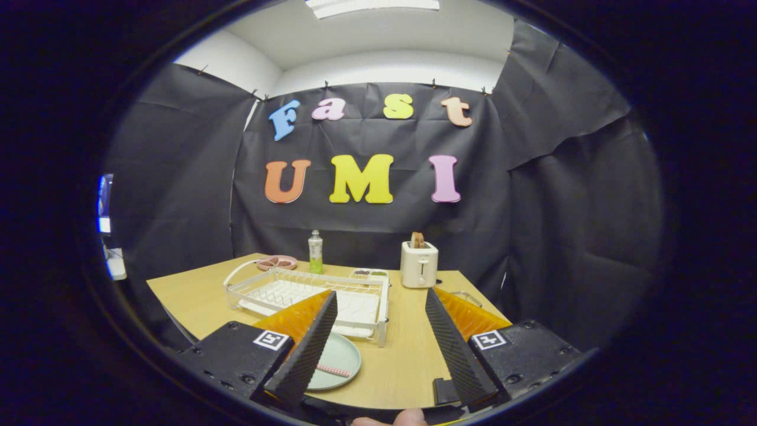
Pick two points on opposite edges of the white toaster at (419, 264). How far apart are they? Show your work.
True span ~ 13.2 cm
Edges: (400, 264), (437, 265)
Span in the image = sqrt((437 - 400)**2 + (265 - 264)**2) = 37 px
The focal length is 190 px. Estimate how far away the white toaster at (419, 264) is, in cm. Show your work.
Distance from the camera = focal length * true span / span in the image = 190 * 13.2 / 37 = 67.8 cm
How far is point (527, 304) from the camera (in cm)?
64.4
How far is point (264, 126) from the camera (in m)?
1.02
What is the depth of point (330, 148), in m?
1.00
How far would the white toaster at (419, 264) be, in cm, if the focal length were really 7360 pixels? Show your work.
Distance from the camera = focal length * true span / span in the image = 7360 * 13.2 / 37 = 2625.7 cm
